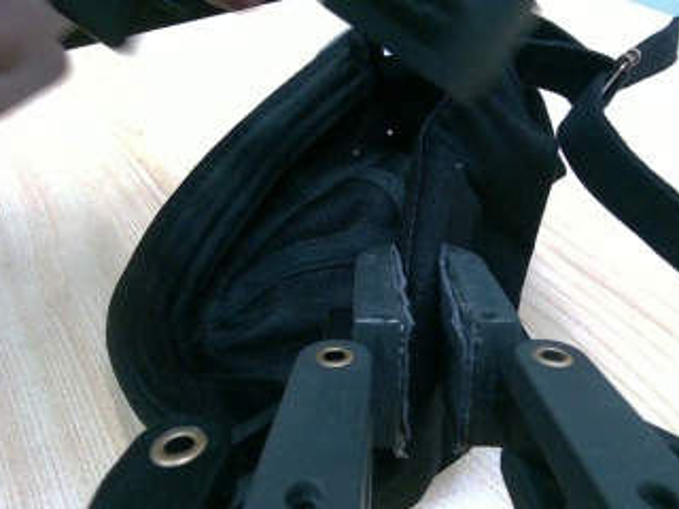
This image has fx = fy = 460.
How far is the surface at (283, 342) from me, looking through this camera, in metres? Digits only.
0.139
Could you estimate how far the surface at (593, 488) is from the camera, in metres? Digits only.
0.045
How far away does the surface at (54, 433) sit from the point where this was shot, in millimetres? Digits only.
161
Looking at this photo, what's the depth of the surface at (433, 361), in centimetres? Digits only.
8.8
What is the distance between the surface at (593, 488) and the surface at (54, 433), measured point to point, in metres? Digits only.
0.171
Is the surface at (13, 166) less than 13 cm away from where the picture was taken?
No.
